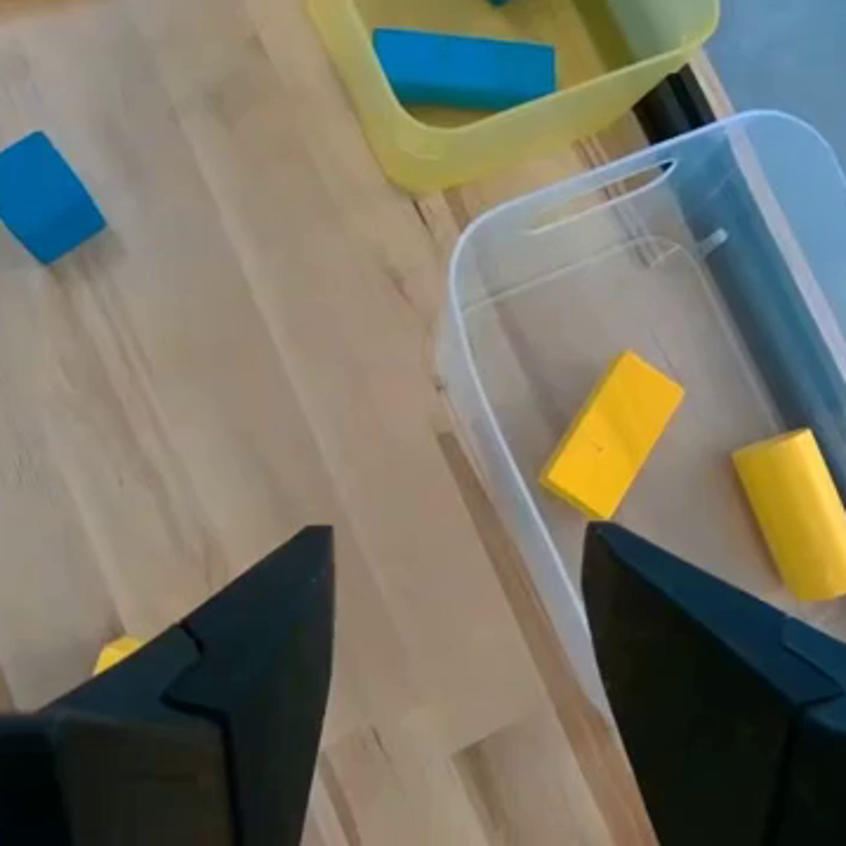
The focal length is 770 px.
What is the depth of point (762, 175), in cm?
29.8
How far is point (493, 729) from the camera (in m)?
0.291
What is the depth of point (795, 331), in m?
0.316
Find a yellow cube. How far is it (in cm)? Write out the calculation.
Position in the image: (620, 423)
Endpoints: (571, 503), (654, 369)
Size in the image = sqrt((654 - 571)**2 + (503 - 369)**2) = 158 px
Actual size ~ 6.3 cm
Depth = focal length * actual size / size in the image = 770 * 6.3 / 158 = 30.7 cm
